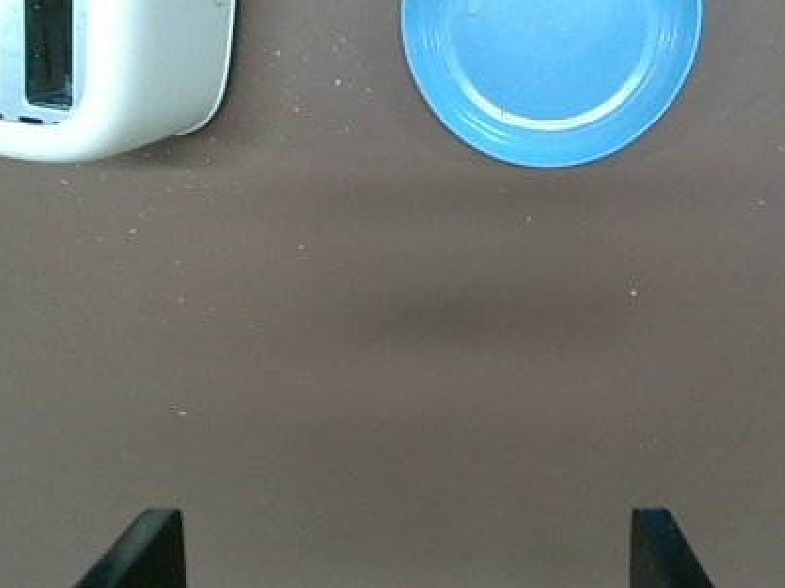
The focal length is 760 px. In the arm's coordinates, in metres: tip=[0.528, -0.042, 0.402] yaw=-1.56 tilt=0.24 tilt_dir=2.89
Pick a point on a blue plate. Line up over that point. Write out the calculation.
Blue plate: pixel (551, 12)
Where the gripper would land: (478, 148)
Error right in the image ≈ 0.050 m
Error up in the image ≈ 0.094 m
Image right, in the arm's axes = (cos(yaw), sin(yaw)) = (cos(-1.56), sin(-1.56)) = (0.011, -1.000)
Image up, in the arm's axes = (-sin(yaw), cos(yaw)) = (1.000, 0.011)
Move = error right × image right + error up × image up = 0.050 × (0.011, -1.000) + 0.094 × (1.000, 0.011) = (0.095, -0.049) m
New position = tip + move = (0.528, -0.042) + (0.095, -0.049) = (0.623, -0.091) m
Distance to move = √(0.095² + (-0.049)²) = 0.107 m
Lined up before moving (within 0.02 m)? 0.107 ≥ 0.02, so no
